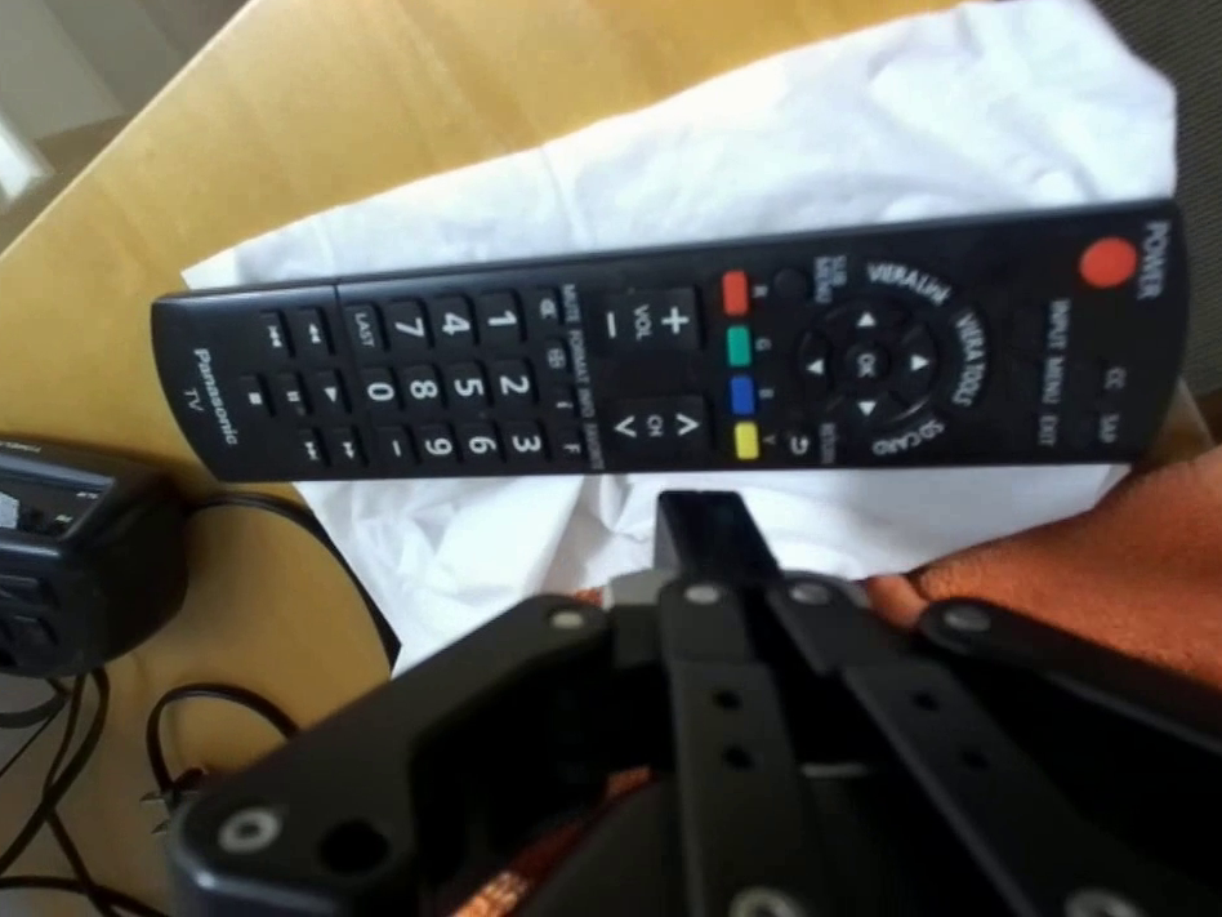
[INFO] the black remote near column 645, row 368 max extent (centimetres): 21.6
[INFO] the crumpled white sheet near column 491, row 196 camera depth (centimetres): 20.6
[INFO] the black remote near column 645, row 368 distance from the crumpled white sheet near column 491, row 196 (centimetres): 5.1
